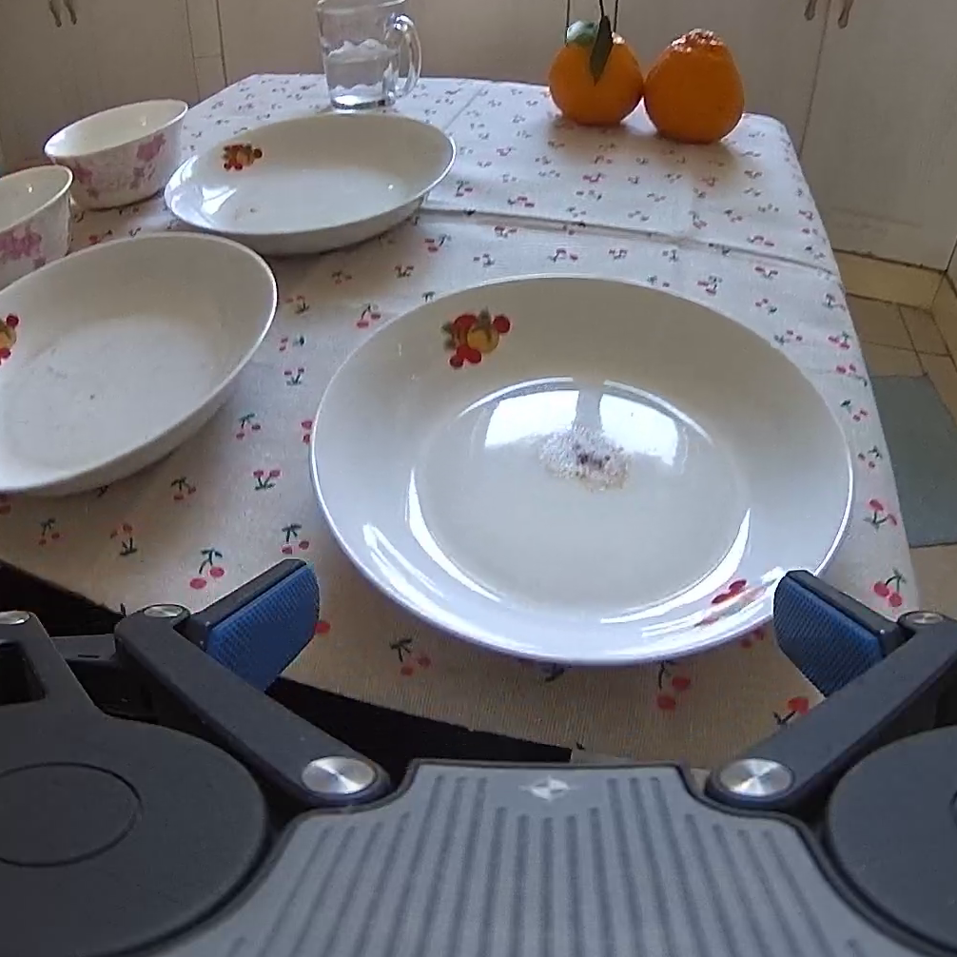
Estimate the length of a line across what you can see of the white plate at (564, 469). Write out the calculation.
True size ≈ 17.3 cm
Edge pixels: (314, 432), (848, 510)
Size in pixels = √((848 - 314)² + (510 - 432)²) = 540 px
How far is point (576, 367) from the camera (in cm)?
29.2
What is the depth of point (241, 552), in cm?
22.0
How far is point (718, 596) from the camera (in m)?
0.205
